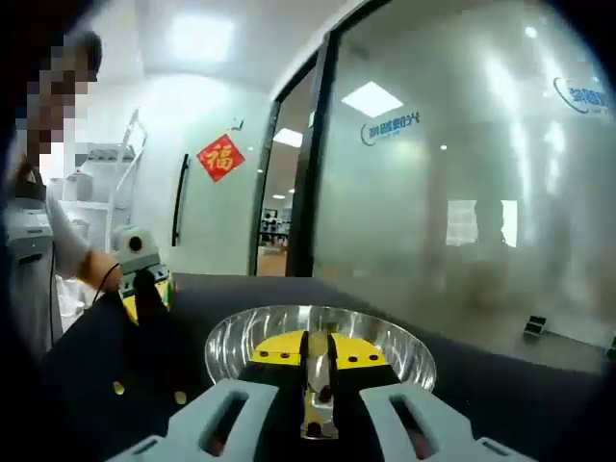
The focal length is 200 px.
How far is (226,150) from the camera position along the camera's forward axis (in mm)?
1650

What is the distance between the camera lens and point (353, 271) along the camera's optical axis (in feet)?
2.197

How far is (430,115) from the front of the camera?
413mm

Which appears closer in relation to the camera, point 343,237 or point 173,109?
point 343,237

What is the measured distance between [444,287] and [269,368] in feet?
1.485

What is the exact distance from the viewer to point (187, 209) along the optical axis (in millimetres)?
1556

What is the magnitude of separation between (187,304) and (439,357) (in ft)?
1.704

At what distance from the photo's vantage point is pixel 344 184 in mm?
740

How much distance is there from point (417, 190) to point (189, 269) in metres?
1.856

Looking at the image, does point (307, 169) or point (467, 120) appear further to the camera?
point (307, 169)

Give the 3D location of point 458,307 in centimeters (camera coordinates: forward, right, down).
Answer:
(35.2, 31.3, 15.9)

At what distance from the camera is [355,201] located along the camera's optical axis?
67.7cm

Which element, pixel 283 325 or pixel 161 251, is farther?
pixel 161 251

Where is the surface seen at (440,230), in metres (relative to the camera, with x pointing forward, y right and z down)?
(0.414, 0.287, -0.012)

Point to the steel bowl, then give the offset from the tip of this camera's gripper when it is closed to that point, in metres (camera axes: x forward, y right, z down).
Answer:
(404, 348), offset (0.046, 0.079, 0.062)

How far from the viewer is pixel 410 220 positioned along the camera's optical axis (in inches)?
19.11

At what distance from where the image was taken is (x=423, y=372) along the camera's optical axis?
0.127 m

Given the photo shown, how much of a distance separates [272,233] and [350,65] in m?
1.488
